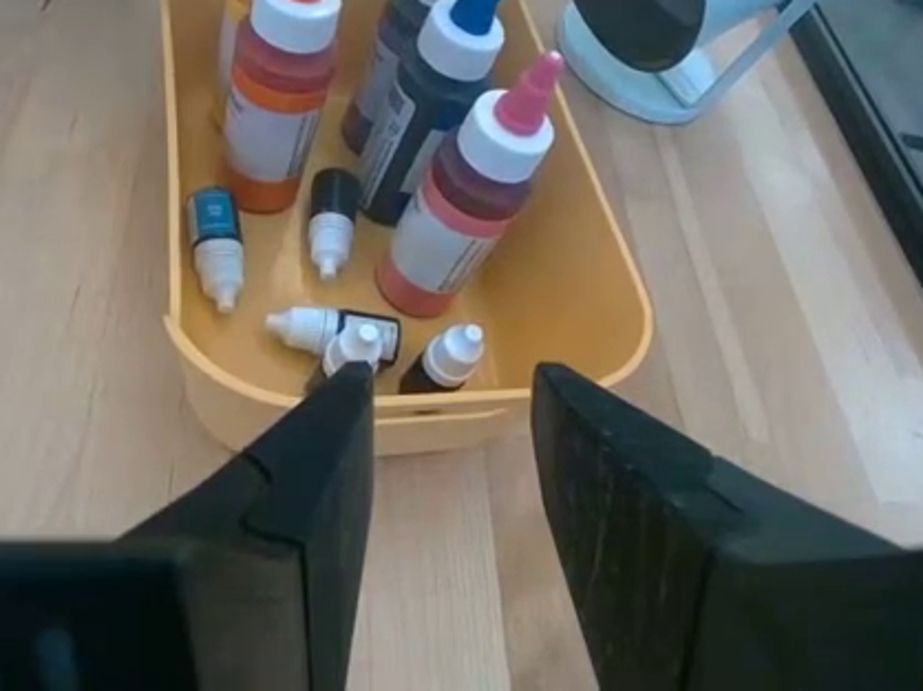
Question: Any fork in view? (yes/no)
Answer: no

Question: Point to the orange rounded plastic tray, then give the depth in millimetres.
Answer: 606,274, 238mm

